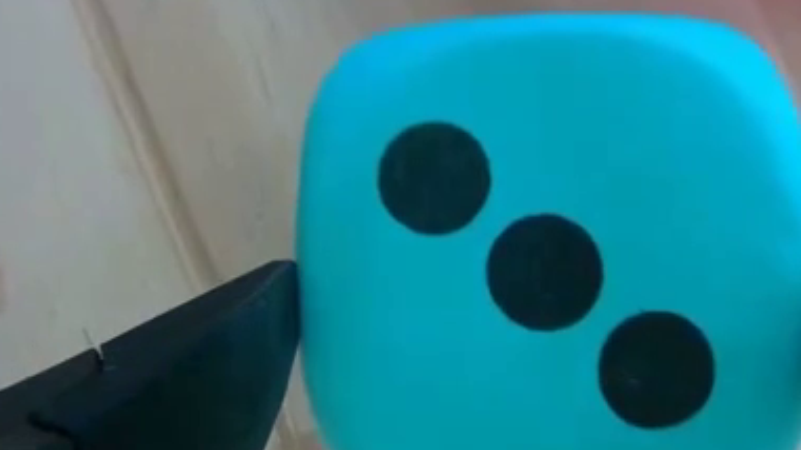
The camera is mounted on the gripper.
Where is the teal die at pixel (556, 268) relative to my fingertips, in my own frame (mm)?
left by 2 millimetres, up by 7 millimetres and back by 5 millimetres

